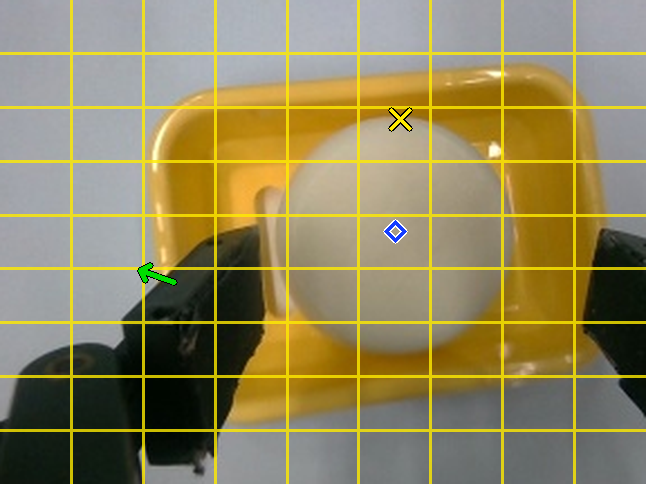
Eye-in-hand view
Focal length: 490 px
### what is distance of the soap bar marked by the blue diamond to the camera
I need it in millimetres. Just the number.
124

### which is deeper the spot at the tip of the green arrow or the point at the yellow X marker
spot at the tip of the green arrow

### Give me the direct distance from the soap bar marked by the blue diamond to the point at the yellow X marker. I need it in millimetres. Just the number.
30

